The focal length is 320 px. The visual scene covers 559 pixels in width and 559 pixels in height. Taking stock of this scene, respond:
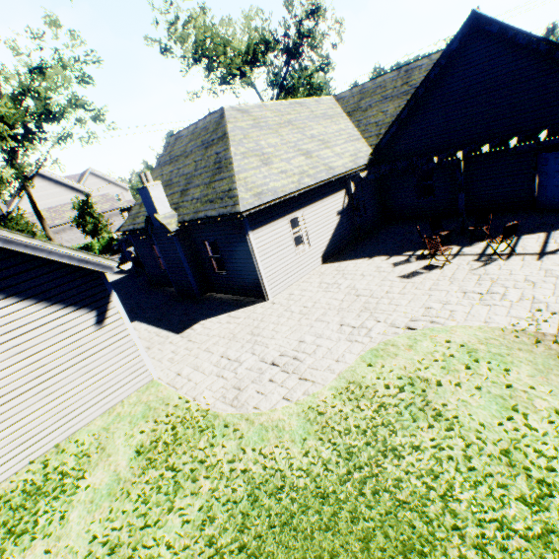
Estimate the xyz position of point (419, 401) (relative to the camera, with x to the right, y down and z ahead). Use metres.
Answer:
(2.57, 2.24, 5.63)

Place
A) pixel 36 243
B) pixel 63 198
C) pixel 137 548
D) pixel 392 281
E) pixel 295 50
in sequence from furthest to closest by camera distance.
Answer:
pixel 63 198 > pixel 295 50 > pixel 392 281 > pixel 36 243 > pixel 137 548

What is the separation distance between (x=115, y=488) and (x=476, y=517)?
584 centimetres

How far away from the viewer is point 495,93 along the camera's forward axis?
12999 mm

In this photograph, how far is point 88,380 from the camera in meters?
7.75

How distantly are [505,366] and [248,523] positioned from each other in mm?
5289

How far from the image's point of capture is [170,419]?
696 cm

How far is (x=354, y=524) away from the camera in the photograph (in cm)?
399

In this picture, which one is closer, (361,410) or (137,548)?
(137,548)

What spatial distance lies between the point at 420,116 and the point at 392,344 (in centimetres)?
1261

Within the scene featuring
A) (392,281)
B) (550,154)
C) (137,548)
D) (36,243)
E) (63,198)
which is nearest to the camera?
(137,548)

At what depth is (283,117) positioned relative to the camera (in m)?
17.5

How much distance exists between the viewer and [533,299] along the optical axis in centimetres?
757

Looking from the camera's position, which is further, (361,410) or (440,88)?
(440,88)

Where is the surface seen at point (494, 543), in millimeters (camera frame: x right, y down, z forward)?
(2474, 3042, 3454)

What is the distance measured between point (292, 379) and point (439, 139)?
45.2 ft

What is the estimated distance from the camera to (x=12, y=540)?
5245mm

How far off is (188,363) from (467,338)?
7.33 m

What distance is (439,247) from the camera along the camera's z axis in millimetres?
10312

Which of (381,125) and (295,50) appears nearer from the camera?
(381,125)

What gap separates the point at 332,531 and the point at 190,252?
39.5ft

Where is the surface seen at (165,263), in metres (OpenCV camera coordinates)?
(-5.48, -0.73, 15.31)

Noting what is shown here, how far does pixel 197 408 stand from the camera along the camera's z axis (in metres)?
7.18
